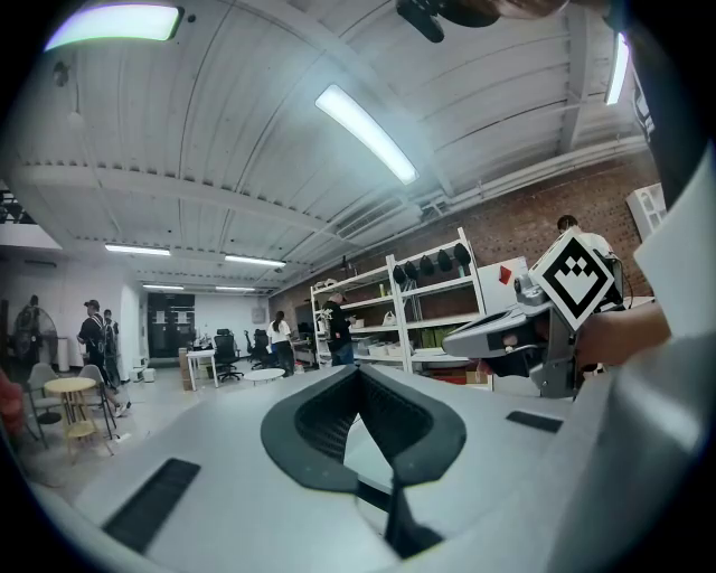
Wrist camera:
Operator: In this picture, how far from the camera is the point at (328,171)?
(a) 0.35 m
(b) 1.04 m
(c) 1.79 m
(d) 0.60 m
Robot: c
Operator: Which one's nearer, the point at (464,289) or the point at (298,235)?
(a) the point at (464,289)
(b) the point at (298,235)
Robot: a
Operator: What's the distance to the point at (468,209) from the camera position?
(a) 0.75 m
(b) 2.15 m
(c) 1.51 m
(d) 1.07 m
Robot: b
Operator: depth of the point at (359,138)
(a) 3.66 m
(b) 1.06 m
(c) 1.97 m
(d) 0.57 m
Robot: b
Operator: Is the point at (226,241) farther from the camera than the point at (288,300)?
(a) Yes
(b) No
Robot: b
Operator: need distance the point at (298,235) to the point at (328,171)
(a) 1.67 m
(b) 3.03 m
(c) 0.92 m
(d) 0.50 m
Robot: a
